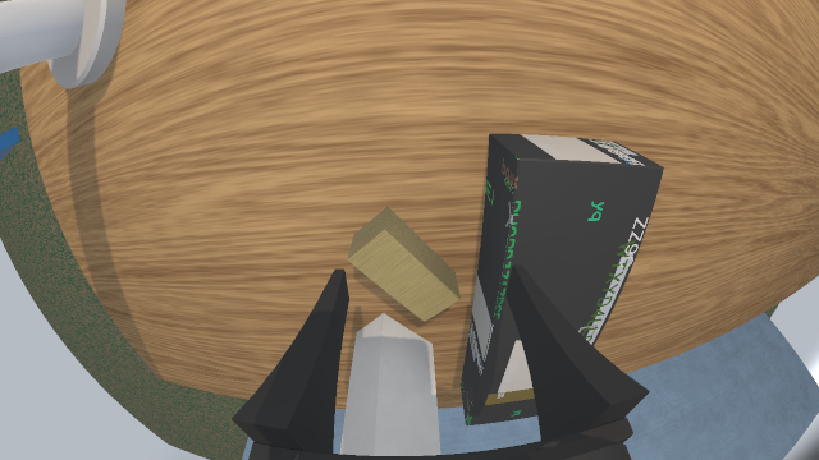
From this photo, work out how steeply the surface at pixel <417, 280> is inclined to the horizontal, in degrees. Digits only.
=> 0
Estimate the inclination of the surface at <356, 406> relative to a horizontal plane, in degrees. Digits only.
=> 90
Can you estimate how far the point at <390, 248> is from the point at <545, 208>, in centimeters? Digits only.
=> 7.4
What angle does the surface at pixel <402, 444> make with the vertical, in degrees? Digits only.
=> 0
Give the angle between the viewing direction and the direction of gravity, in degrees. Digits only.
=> 30
